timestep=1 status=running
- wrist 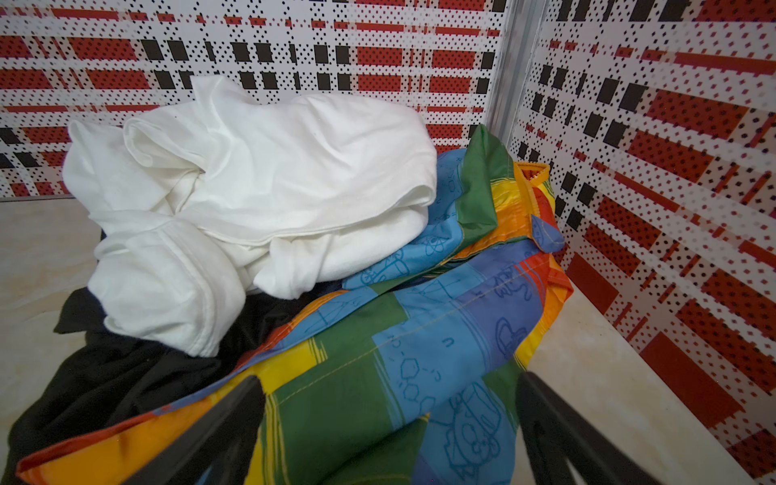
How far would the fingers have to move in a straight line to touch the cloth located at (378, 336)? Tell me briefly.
Around 5.1 centimeters, I'd say.
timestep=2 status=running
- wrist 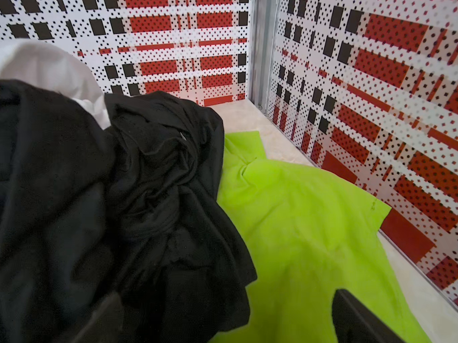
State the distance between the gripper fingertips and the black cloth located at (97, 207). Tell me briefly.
Something like 7.9 centimeters.
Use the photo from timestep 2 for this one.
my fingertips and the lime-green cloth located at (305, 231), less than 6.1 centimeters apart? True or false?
False
